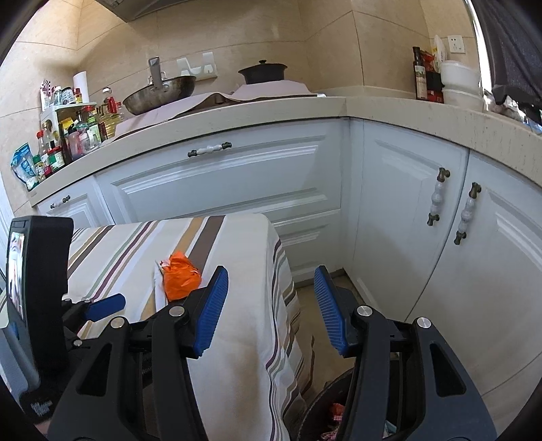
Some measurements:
The depth of the spot at pixel (130, 280) is twenty-three centimetres.
The depth of the spot at pixel (203, 102) is forty-nine centimetres.
The depth of the spot at pixel (341, 339) is seven centimetres.
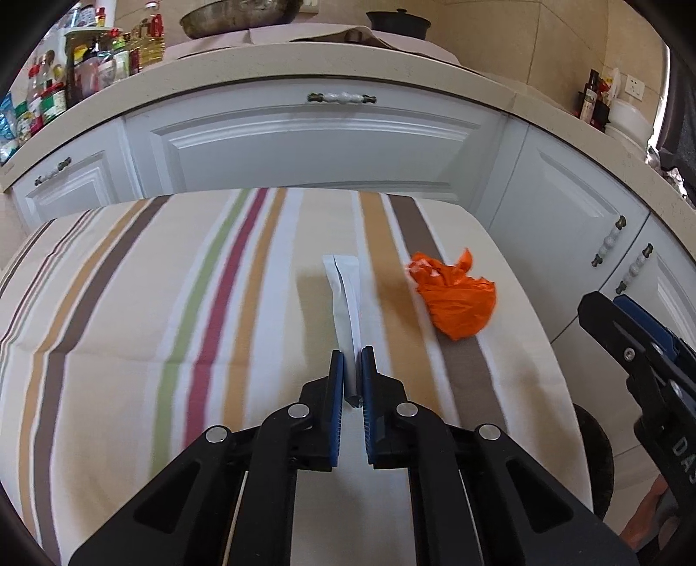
The depth of the spot at pixel (194, 350) is thirteen centimetres.
The depth of the spot at pixel (338, 327) is fourteen centimetres.
The depth of the spot at pixel (510, 208) is fifty-five centimetres.
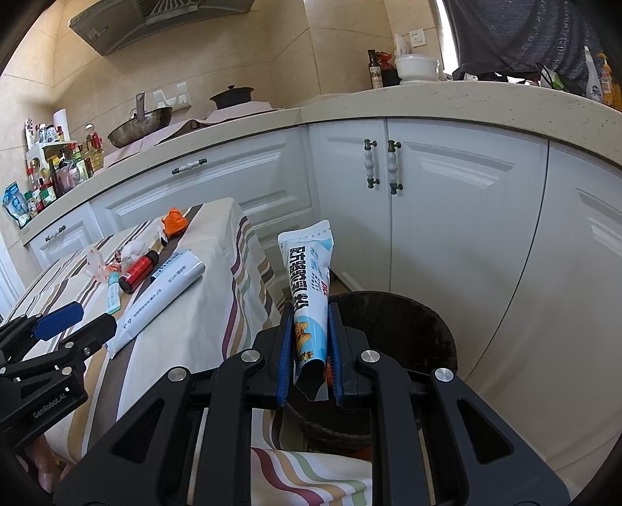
The depth of the spot at pixel (501, 274) is thirty-one centimetres.
The depth of the spot at pixel (265, 210) is eighty-four centimetres.
The depth of the spot at pixel (501, 224) is twenty-nine centimetres.
